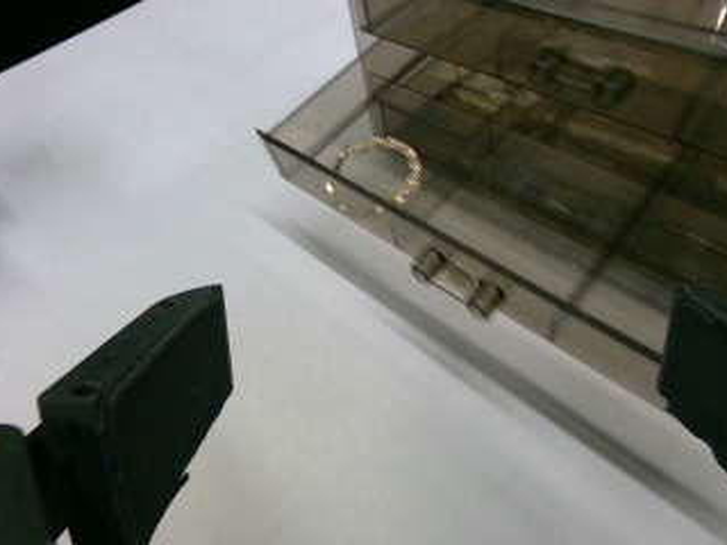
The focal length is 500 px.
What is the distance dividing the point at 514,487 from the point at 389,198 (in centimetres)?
15.6

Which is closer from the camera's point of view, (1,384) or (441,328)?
(441,328)

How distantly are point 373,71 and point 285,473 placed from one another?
0.618ft

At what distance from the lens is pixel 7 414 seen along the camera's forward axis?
234 mm

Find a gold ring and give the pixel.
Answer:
(375, 171)

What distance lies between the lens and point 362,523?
17.7cm

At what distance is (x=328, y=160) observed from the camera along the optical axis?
0.255 meters

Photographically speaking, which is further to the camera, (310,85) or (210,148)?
(310,85)

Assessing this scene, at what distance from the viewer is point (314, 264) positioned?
0.829 ft

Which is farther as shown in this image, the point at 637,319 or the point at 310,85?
the point at 310,85

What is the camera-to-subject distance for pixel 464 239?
0.804 ft

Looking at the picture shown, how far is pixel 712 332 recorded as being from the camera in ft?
0.254

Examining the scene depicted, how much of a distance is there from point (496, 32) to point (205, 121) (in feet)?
0.744

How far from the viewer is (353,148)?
269 millimetres

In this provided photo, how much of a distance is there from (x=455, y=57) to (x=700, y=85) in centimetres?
9.5

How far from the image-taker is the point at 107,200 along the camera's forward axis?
12.33 inches

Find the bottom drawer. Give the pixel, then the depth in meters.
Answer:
(450, 244), 0.169 meters

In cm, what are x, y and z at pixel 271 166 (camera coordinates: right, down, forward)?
(-5.5, -6.4, 30.4)

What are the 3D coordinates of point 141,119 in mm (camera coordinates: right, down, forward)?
(-156, -109, 360)
